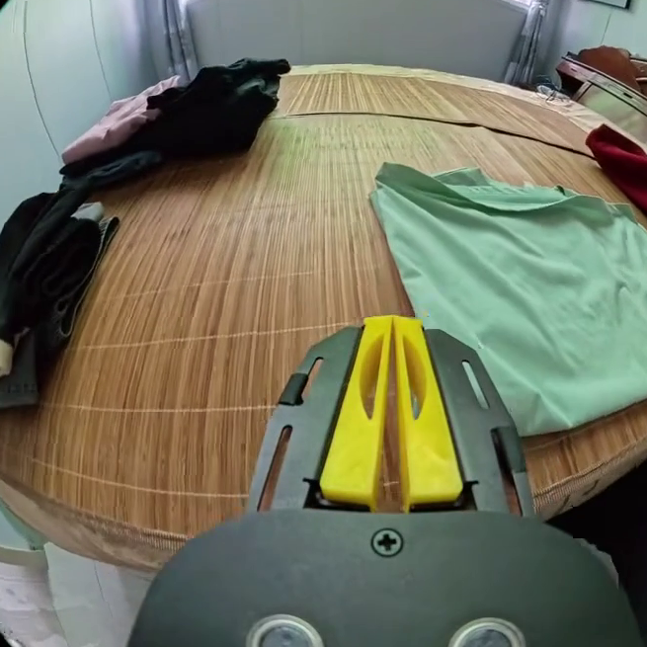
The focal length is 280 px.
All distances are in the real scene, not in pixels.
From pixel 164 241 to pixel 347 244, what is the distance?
29.0 centimetres

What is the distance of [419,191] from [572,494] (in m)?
0.449

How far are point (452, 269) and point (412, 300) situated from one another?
0.078 metres

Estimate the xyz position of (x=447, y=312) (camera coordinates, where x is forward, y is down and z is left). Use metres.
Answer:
(0.263, -0.011, -0.126)

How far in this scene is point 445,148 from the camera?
0.515 metres

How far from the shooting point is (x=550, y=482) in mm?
172

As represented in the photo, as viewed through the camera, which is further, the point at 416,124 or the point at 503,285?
the point at 416,124

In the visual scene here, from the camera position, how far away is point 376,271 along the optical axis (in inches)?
12.84

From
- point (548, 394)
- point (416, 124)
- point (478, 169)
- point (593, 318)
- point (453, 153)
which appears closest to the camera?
point (548, 394)

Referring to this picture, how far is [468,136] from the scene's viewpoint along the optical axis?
22.09 inches

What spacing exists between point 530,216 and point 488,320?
28.1 cm

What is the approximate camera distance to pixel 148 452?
9.23 inches

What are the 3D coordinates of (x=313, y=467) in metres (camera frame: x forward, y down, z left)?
(0.067, 0.037, 0.004)

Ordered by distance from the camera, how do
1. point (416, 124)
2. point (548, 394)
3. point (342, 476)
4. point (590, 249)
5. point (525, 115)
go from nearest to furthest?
point (342, 476), point (548, 394), point (590, 249), point (416, 124), point (525, 115)

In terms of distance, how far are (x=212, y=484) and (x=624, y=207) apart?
90.2 cm

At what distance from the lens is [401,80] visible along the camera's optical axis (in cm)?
95.2

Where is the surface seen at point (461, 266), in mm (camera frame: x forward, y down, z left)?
(304, -71, -165)

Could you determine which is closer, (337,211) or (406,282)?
(406,282)

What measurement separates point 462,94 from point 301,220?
1.123m

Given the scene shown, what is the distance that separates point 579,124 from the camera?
82.0 cm

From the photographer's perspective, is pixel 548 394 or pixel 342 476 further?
pixel 548 394

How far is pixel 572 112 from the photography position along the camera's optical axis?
0.925m

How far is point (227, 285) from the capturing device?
337mm
